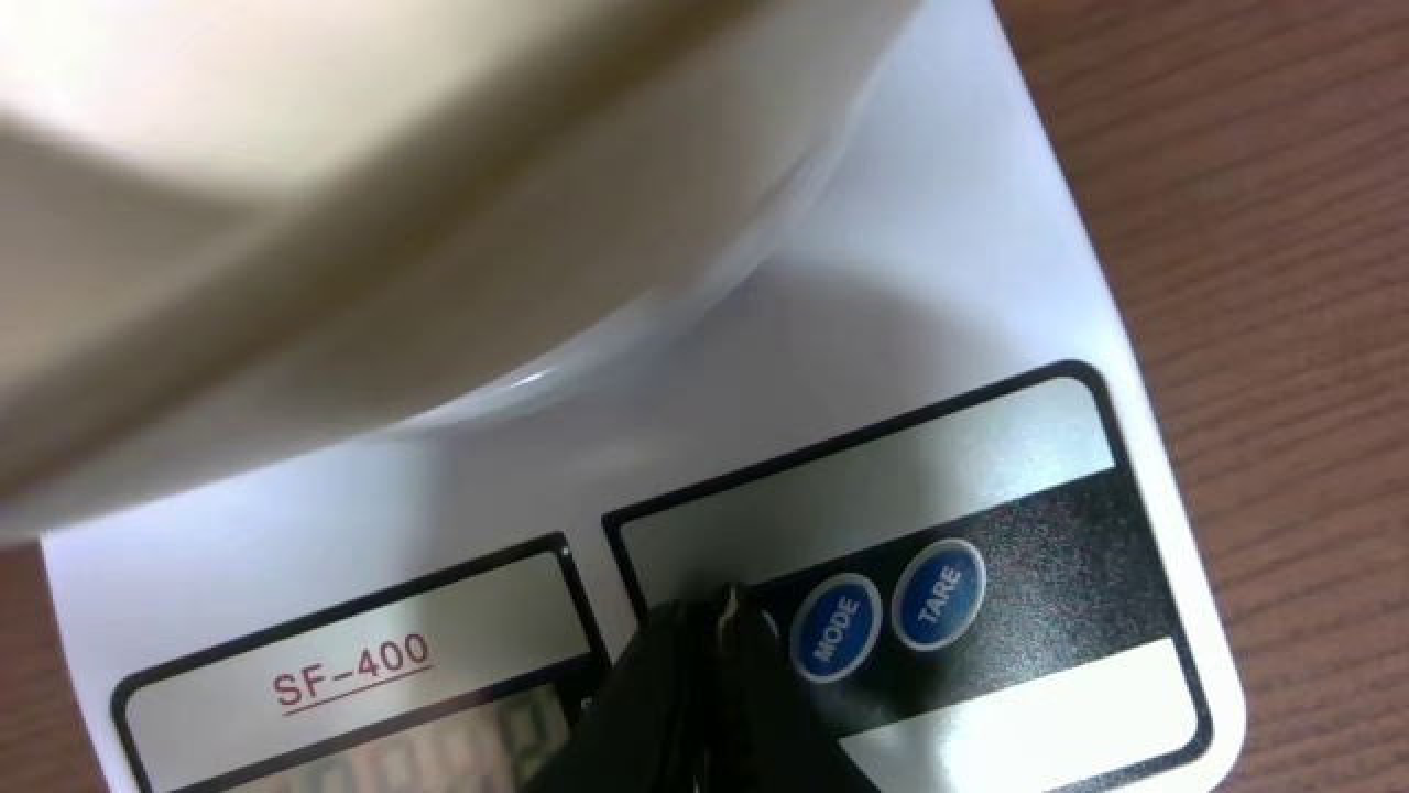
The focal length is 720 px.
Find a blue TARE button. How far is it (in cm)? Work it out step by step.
Location: (936, 602)
Endpoints: (912, 648), (965, 542)
Apparent span = √((965 − 912)² + (648 − 542)²) = 119 px
True span ≈ 1.6 cm
Distance = focal length × true span ÷ apparent span = 720 × 1.6 ÷ 119 = 9.7 cm
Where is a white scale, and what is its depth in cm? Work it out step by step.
Location: (348, 617)
Endpoints: (86, 722), (1137, 372)
Apparent span = √((1137 − 86)² + (722 − 372)²) = 1108 px
True span ≈ 14.8 cm
Distance = focal length × true span ÷ apparent span = 720 × 14.8 ÷ 1108 = 9.6 cm
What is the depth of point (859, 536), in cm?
9.3
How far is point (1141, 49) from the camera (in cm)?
11.5
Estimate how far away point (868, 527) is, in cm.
9.3
